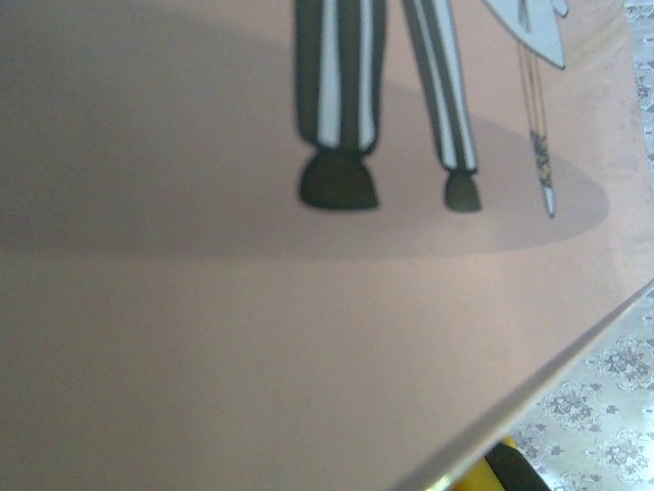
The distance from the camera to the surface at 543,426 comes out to 52.0 centimetres.
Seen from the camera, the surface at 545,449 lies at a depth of 52.0 centimetres.
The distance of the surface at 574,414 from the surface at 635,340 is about 12.2 centimetres.
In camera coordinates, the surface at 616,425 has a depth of 50.5 centimetres.
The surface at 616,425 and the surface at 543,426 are 8.8 centimetres apart.
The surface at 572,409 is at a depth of 51.4 centimetres.
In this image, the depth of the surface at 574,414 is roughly 51.4 centimetres.
